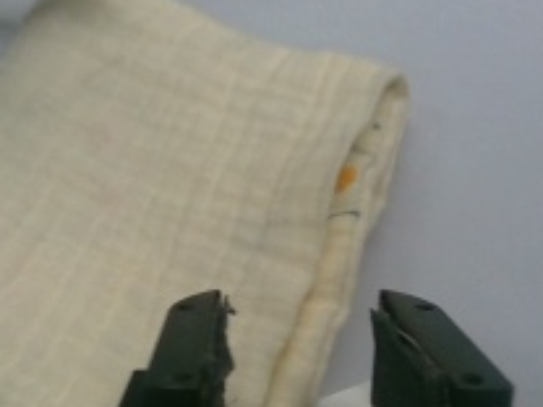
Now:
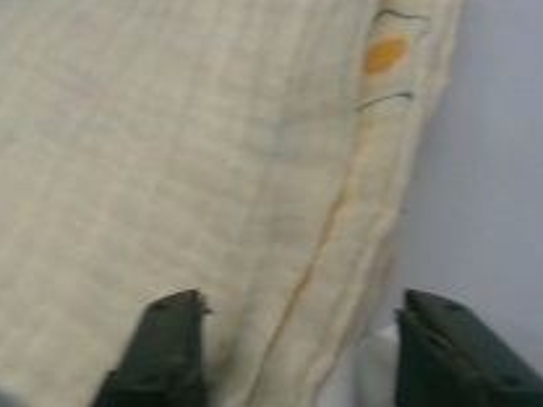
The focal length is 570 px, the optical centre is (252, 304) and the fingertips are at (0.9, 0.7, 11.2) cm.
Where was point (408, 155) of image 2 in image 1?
[355, 263]
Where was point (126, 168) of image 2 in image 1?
[137, 263]
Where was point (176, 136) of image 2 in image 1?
[177, 236]
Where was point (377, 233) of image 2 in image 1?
[336, 325]
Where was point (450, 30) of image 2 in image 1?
[390, 164]
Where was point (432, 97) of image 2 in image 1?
[373, 217]
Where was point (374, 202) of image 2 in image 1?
[333, 301]
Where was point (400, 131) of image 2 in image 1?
[349, 243]
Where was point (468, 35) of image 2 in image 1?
[407, 161]
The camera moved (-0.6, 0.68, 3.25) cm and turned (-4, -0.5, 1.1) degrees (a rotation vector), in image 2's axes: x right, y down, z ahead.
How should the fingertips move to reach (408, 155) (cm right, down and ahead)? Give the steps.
In image 1: (355, 263)
Lens distortion: small
Corrected for the turn = (355, 263) rotated by (4, 0.5, -1.1) degrees = (360, 221)
Disparity in y = 221 - 155 = 66 px
Pixels from centre = 221 - 304 = -83 px
Depth = (focal length · move down - pixels from centre · move ahead) / disparity = (570 · 0.68 - (-83) · 3.25) / 66 = (387.6 - (-269.75)) / 66 = 657.35 / 66 = 10.0 cm
Right of the camera = (x - centre x) · depth / focal length = (408 - 252) · 10.0 / 570 = 2.7 cm
Down from the camera = (y - centre y) · depth / focal length = (155 - 304) · 10.0 / 570 = -2.6 cm
Offset = (right, down, depth) - fingertips = (2.7, -2.6, 10.0) - (0.9, 0.7, 11.2) = (1.8, -3.3, -1.2) cm
Is that point where the fingertips would close? no
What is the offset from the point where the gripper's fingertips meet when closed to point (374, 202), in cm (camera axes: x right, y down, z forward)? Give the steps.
In image 1: (333, 301)
Lens distortion: small
Corrected for the turn = (333, 301) rotated by (4, 0.5, -1.1) degrees = (338, 259)
Disparity in y = 259 - 202 = 57 px
Pixels from centre = 259 - 304 = -45 px
Depth = (focal length · move down - pixels from centre · move ahead) / disparity = (570 · 0.68 - (-45) · 3.25) / 57 = (387.6 - (-146.25)) / 57 = 533.85 / 57 = 9.4 cm
Right of the camera = (x - centre x) · depth / focal length = (374 - 252) · 9.4 / 570 = 2.0 cm
Down from the camera = (y - centre y) · depth / focal length = (202 - 304) · 9.4 / 570 = -1.7 cm
Offset = (right, down, depth) - fingertips = (2.0, -1.7, 9.4) - (0.9, 0.7, 11.2) = (1.1, -2.4, -1.8) cm
Is that point where the fingertips would close? no
